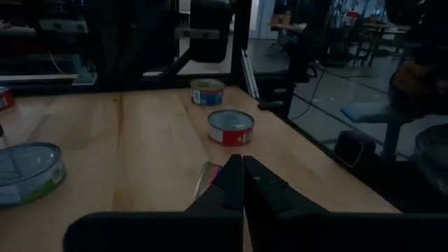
Input: What is the depth value of the red-labelled tin at pixel (231, 122)? No need to be exact.
Output: Roughly 40 cm
Input: For a two-finger grasp, how wide is the red-labelled tin at pixel (231, 122)? No need to be exact.
Output: Roughly 8 cm
